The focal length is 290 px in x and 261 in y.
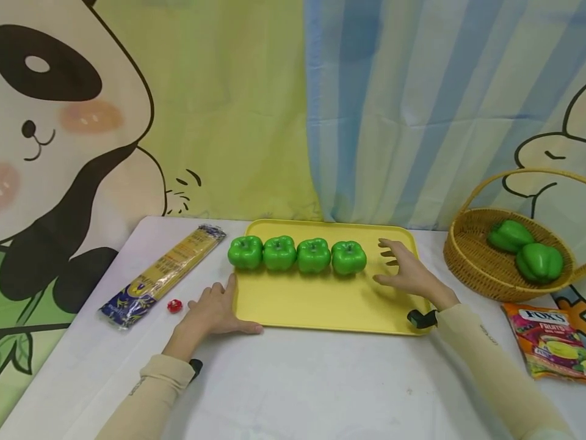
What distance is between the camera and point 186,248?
68.1cm

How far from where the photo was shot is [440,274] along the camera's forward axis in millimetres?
641

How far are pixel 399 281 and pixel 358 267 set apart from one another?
3.63 inches

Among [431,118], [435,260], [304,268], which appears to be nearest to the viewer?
[431,118]

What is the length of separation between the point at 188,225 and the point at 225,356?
42.3cm

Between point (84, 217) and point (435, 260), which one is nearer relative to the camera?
point (84, 217)

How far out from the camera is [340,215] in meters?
0.732

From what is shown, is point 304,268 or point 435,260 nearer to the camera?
point 304,268

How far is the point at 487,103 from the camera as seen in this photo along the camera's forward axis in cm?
52.1

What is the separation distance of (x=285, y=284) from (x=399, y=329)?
254mm

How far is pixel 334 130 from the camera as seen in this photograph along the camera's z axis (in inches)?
21.28

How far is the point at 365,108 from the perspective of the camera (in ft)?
1.727

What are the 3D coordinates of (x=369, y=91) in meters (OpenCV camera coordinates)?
(0.136, -0.254, 0.503)

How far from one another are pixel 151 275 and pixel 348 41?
61.5cm

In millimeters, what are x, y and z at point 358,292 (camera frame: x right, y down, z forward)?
(144, 177, 617)

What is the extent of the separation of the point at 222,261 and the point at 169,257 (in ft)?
0.379

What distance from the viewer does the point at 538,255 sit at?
0.594 meters

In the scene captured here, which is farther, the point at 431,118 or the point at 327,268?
the point at 327,268

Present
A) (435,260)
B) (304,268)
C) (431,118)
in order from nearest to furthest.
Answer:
(431,118)
(304,268)
(435,260)

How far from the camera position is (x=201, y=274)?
65.2 cm

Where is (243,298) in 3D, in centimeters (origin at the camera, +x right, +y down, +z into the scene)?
(-10.4, 18.3, 60.9)

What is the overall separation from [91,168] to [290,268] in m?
0.467

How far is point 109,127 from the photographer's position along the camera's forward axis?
580mm
